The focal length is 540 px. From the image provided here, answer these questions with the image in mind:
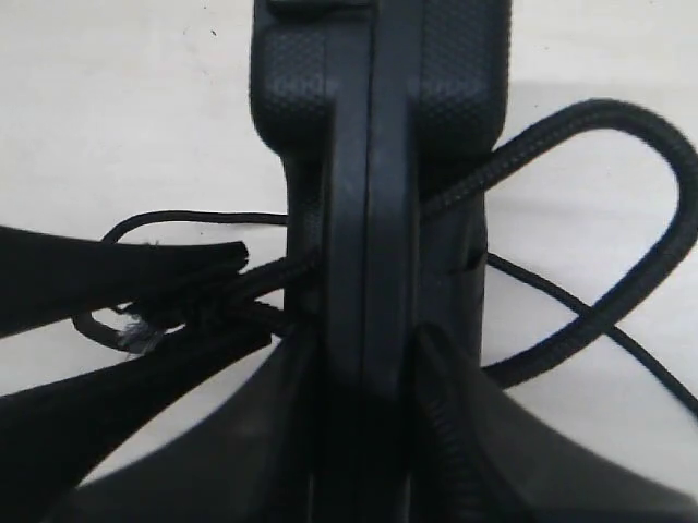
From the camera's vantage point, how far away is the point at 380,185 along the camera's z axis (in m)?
0.11

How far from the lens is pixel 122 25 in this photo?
0.38 metres

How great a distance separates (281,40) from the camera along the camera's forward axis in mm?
115

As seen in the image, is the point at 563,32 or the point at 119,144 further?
the point at 119,144

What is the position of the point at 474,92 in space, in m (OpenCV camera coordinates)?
(0.026, -0.030, 0.110)

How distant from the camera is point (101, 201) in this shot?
0.38 m

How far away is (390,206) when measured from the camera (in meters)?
0.11

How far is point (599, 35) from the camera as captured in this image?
11.83 inches

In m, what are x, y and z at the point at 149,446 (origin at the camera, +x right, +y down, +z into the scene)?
(-0.129, 0.136, 0.355)

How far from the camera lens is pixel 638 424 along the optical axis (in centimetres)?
28.1

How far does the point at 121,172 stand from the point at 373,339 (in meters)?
0.32

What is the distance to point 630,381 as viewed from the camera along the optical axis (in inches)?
11.15

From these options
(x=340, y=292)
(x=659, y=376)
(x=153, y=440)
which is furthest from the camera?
(x=153, y=440)

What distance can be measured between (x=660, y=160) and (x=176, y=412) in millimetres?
323

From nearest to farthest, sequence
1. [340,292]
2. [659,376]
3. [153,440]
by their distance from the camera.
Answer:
1. [340,292]
2. [659,376]
3. [153,440]

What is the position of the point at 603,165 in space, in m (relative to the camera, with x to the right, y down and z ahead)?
(0.139, -0.040, 0.294)

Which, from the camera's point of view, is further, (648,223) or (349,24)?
(648,223)

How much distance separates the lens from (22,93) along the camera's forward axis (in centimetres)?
40.5

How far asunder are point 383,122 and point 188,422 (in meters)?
0.30

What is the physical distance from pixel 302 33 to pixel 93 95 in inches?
12.91

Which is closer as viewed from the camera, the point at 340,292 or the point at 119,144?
the point at 340,292

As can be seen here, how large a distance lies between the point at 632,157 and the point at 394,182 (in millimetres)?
233

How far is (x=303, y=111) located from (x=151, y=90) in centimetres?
30.0
